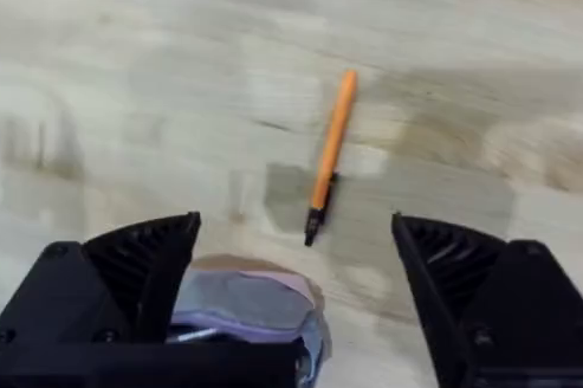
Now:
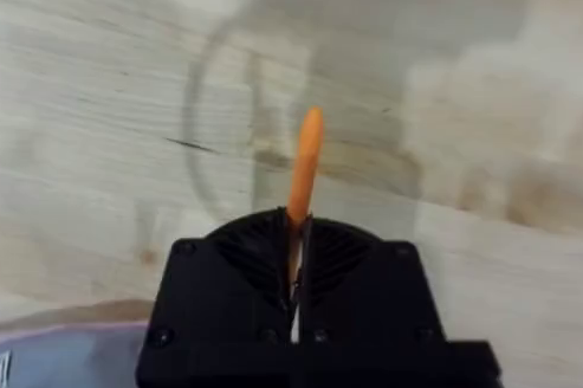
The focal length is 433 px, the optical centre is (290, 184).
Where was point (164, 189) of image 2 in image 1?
[252, 161]
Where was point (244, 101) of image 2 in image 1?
[314, 89]
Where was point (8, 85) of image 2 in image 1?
[147, 85]
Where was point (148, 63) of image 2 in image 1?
[244, 64]
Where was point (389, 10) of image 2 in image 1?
[427, 12]
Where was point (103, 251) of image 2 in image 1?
[204, 212]
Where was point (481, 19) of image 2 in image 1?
[506, 14]
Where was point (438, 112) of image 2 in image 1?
[474, 92]
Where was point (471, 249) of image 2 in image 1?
[514, 213]
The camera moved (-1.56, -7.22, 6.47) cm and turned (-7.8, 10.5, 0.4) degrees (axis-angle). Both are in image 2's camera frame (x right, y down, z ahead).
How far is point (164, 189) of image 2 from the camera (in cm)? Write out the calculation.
In image 1: (252, 161)
Lens distortion: small
With the camera's turn undone = (252, 161) rotated by (7.8, -10.5, -0.4) degrees = (168, 100)
Shift in y = 100 - 189 = -89 px
Pixels from centre = 100 - 184 = -84 px
Depth = (focal length · move down - pixels from centre · move ahead) / shift = (433 · (-7.22) - (-84) · 6.47) / (-89) = (-3126.26 - (-543.48)) / (-89) = -2582.78 / (-89) = 29.0 cm
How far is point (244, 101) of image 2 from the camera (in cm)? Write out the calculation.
In image 1: (314, 89)
Lens distortion: small
With the camera's turn undone = (314, 89) rotated by (7.8, -10.5, -0.4) degrees = (233, 24)
Shift in y = 24 - 101 = -77 px
Pixels from centre = 24 - 184 = -160 px
Depth = (focal length · move down - pixels from centre · move ahead) / shift = (433 · (-7.22) - (-160) · 6.47) / (-77) = (-3126.26 - (-1035.2)) / (-77) = -2091.06 / (-77) = 27.2 cm
